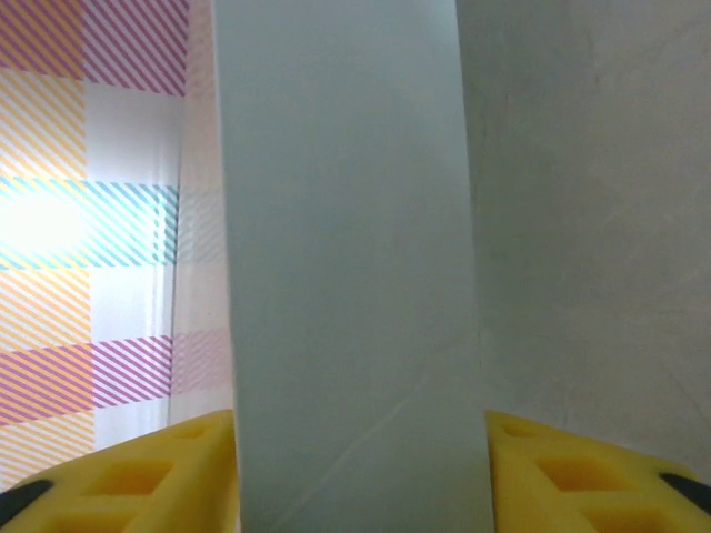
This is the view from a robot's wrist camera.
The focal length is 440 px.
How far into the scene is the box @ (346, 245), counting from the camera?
0.071 metres

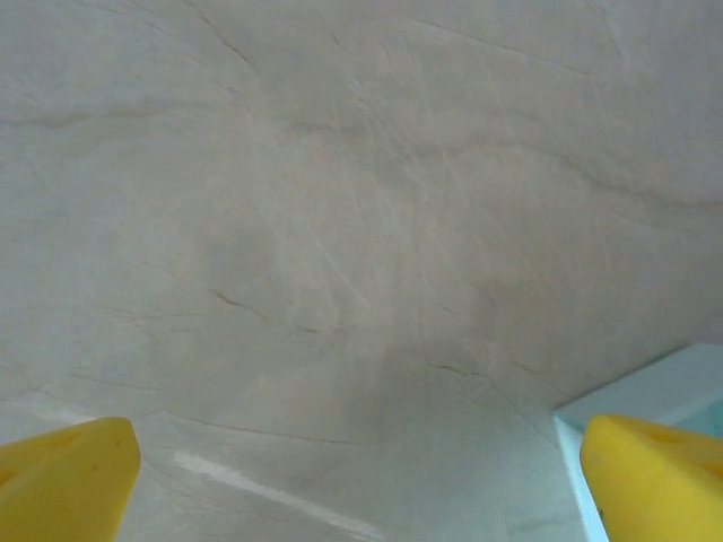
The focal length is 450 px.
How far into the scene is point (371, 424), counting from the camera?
0.210 metres

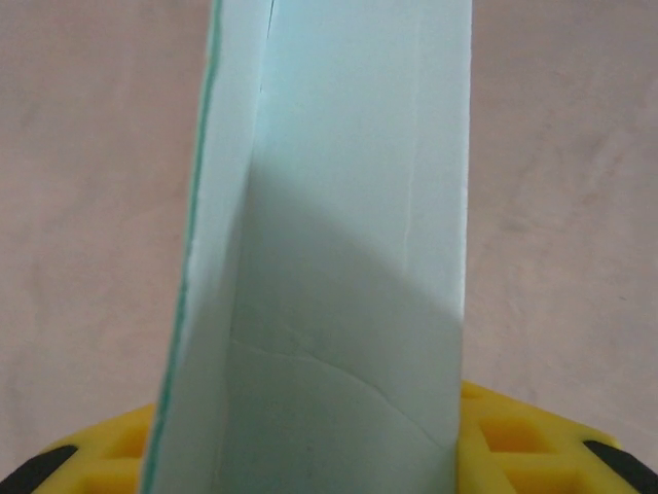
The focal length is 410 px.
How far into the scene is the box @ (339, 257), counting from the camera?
0.066 metres

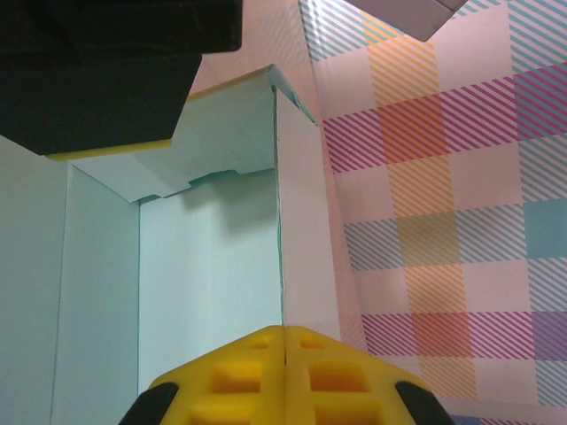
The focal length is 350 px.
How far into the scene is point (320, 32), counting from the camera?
0.512 metres

